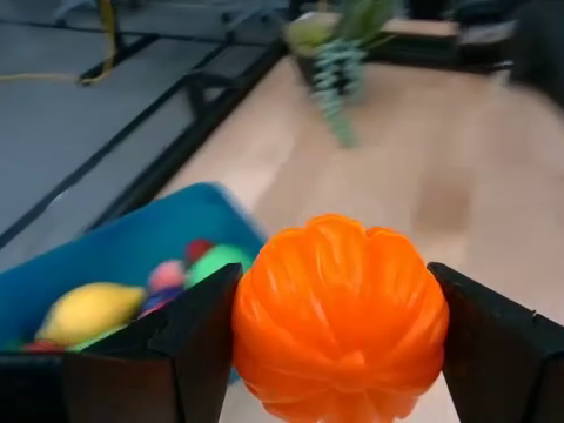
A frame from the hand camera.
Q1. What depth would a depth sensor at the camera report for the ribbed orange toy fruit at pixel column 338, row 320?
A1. 74 mm.

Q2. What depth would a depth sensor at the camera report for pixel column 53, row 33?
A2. 3127 mm.

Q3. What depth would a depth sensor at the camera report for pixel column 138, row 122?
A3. 2041 mm.

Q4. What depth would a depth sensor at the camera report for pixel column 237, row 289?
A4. 90 mm.

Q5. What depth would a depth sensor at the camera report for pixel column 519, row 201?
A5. 331 mm.

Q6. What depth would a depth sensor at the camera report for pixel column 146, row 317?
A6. 72 mm.

